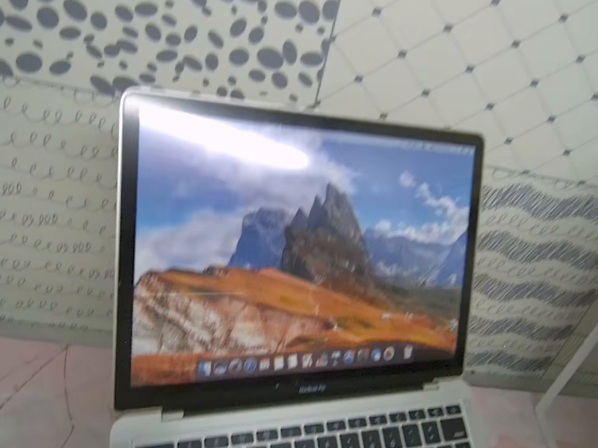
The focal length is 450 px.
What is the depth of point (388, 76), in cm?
42.7
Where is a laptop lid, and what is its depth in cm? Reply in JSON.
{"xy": [299, 224], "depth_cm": 34.1}
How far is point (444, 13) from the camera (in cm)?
40.4
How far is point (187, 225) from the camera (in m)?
0.313
